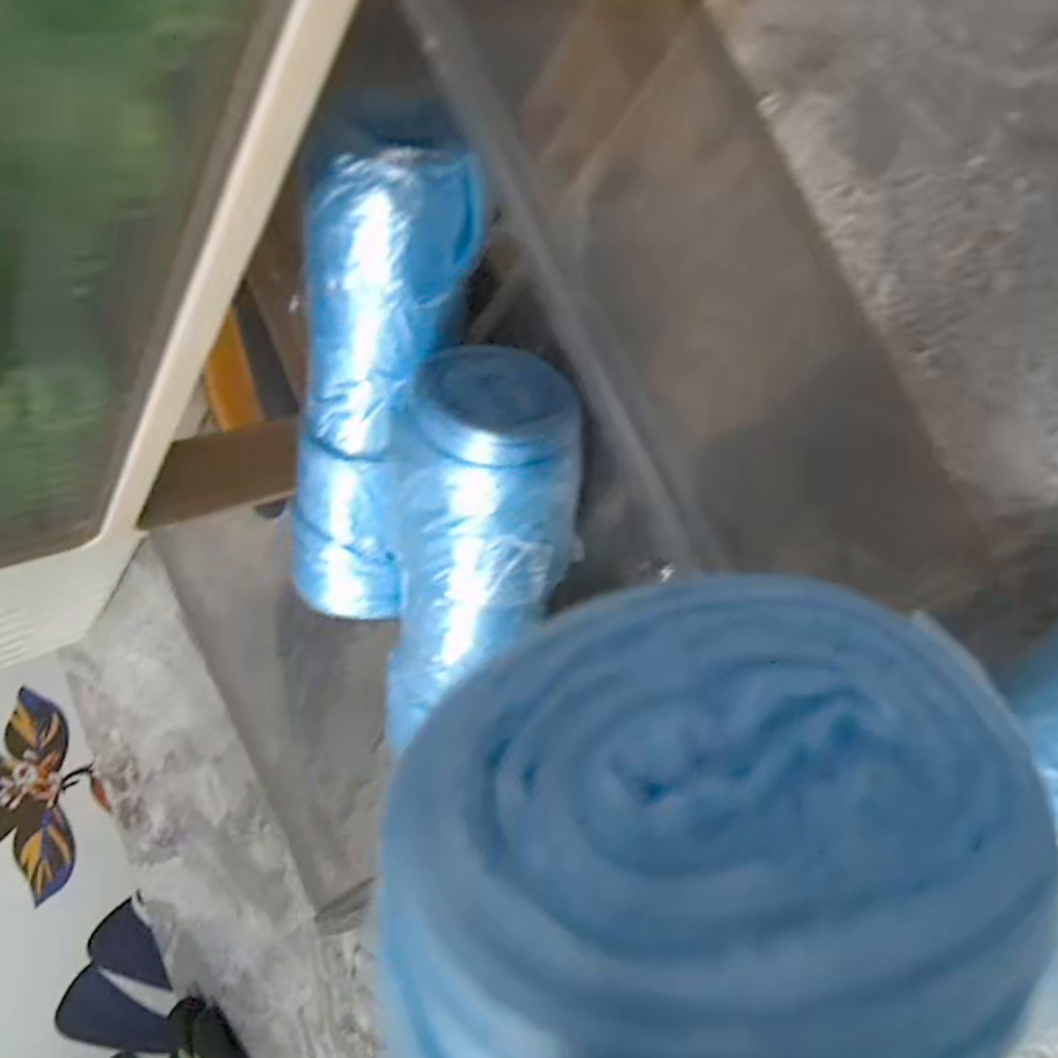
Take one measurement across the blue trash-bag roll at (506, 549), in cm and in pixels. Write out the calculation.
True size ≈ 3.7 cm
Endpoints: (398, 546), (571, 552)
Size in the image = √((571 − 398)² + (552 − 546)²) = 173 px
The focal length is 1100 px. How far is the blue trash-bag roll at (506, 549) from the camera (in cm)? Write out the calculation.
Depth = focal length × true size ÷ size in the image = 1100 × 3.7 ÷ 173 = 23.5 cm
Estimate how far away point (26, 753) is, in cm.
76.5
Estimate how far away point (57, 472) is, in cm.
23.2
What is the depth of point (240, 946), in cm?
57.0
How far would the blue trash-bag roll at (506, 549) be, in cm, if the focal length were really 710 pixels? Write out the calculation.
Depth = focal length × true size ÷ size in the image = 710 × 3.7 ÷ 173 = 15.2 cm
